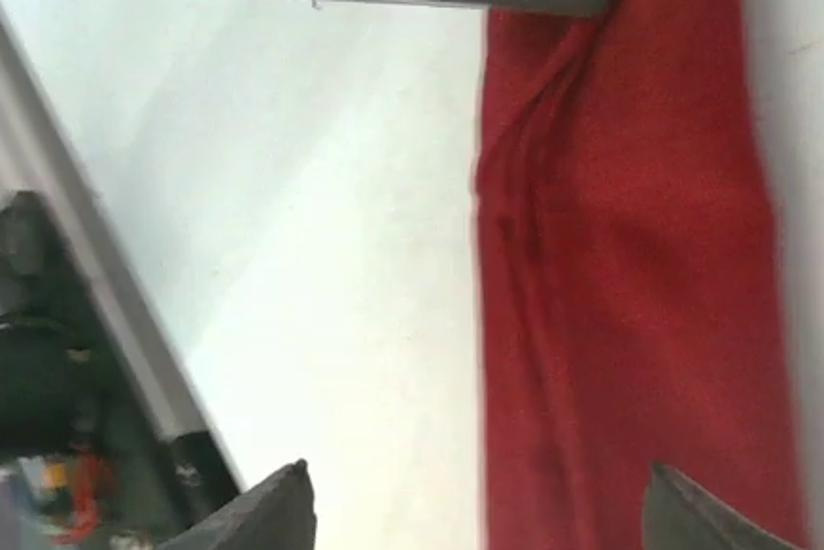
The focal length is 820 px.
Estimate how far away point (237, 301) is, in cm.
33.7
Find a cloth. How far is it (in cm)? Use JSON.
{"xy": [620, 312], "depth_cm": 23.4}
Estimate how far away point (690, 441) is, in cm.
22.5
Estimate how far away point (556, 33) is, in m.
0.234
